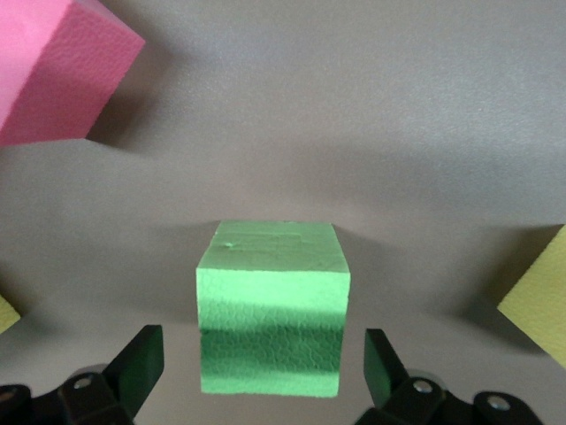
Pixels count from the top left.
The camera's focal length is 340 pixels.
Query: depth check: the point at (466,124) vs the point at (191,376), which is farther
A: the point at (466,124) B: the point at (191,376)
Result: B
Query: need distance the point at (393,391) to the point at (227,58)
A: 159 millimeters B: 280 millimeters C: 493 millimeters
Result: A
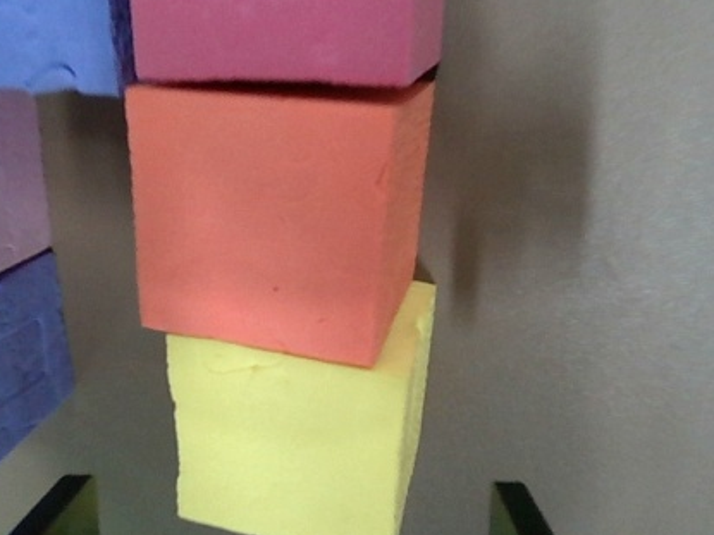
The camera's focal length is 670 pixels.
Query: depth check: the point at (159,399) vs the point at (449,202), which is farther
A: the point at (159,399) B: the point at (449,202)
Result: A
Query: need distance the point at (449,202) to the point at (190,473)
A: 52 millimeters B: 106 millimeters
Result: B
